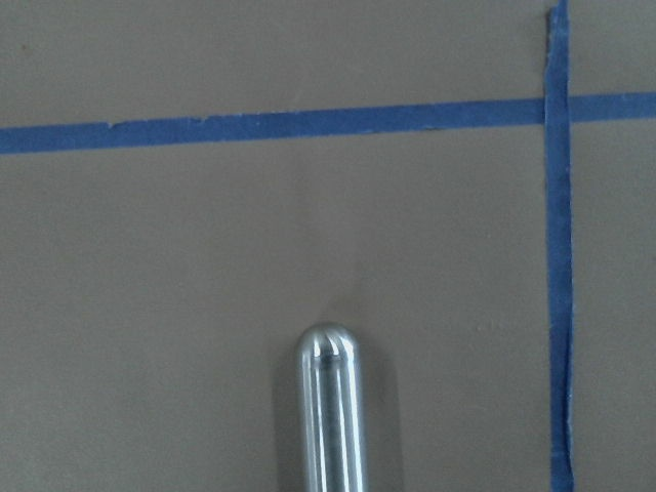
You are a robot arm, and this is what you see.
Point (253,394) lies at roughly 7 inches from the camera.
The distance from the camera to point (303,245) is 7 inches.
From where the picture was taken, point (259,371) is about 7 inches away.
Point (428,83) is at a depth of 7 inches.
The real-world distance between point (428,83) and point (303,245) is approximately 3 inches.
